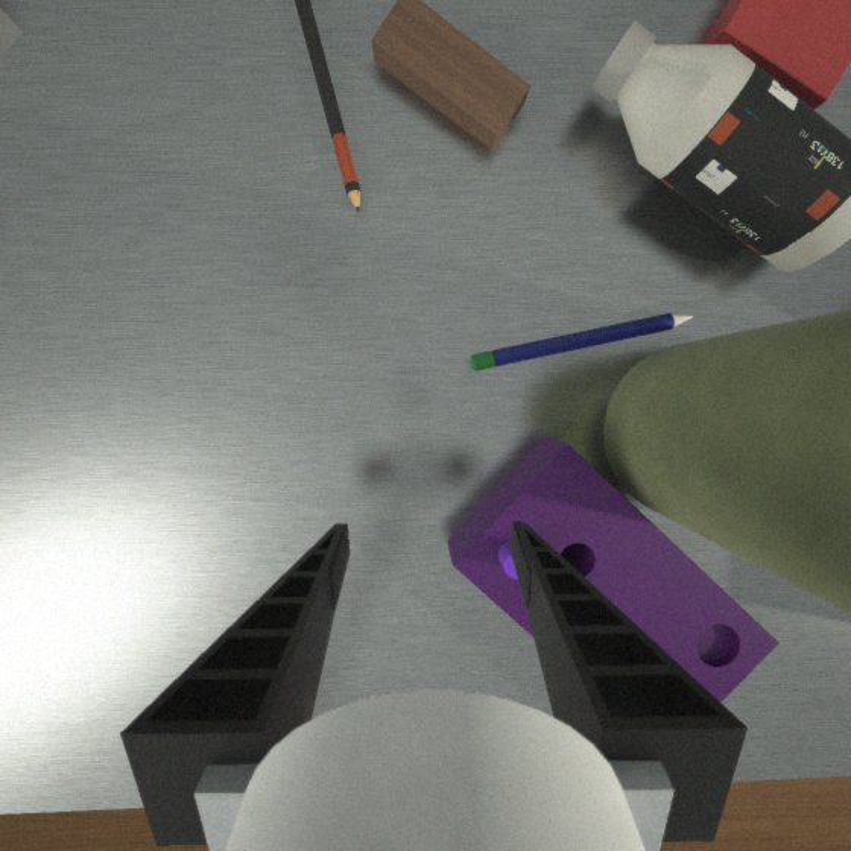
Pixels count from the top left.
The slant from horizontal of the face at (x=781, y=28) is 0°.
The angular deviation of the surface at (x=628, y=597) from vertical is 90°.
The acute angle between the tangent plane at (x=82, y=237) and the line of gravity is 90°.
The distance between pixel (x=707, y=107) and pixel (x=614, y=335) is 10.9 cm.
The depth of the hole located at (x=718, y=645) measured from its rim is 0.6 cm.
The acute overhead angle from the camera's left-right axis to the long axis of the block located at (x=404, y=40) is 35°.
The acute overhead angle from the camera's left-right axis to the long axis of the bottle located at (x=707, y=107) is 35°.
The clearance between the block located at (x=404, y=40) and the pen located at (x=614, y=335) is 11.0 cm.
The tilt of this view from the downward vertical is 4°.
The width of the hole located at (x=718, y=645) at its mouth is 2.4 cm.
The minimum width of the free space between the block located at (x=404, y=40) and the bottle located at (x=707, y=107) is 3.1 cm.
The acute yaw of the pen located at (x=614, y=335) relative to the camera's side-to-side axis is 12°.
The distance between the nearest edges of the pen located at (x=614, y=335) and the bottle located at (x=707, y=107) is 4.4 cm.
